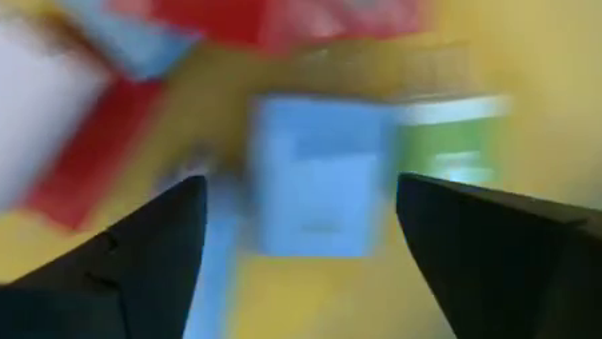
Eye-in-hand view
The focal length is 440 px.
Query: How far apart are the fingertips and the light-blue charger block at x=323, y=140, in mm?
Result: 34
